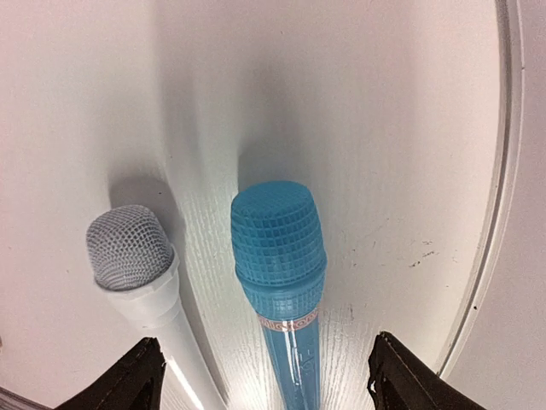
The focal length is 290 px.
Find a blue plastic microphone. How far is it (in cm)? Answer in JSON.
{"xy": [281, 240], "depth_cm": 12.0}
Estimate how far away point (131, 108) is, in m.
0.14
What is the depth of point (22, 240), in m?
0.18
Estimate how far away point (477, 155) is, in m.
0.14
